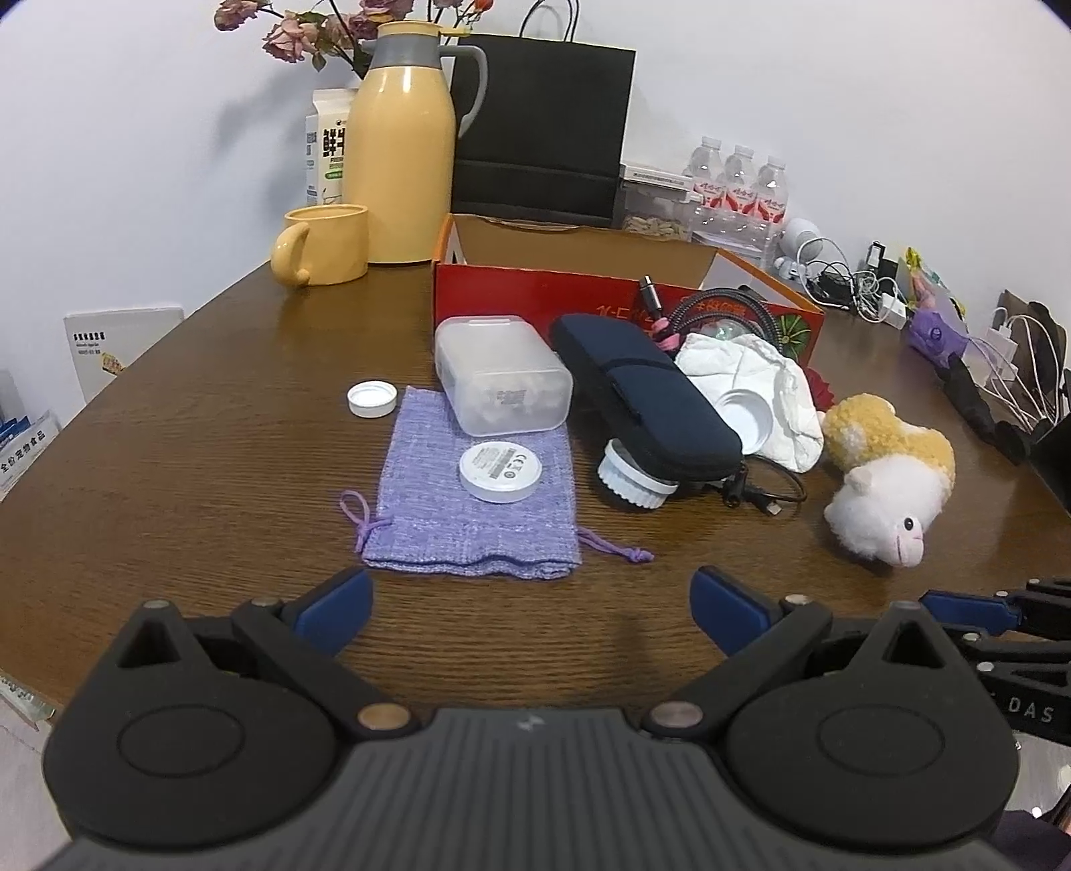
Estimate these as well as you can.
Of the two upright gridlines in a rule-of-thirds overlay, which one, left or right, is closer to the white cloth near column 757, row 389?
right
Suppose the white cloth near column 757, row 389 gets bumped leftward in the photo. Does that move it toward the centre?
yes
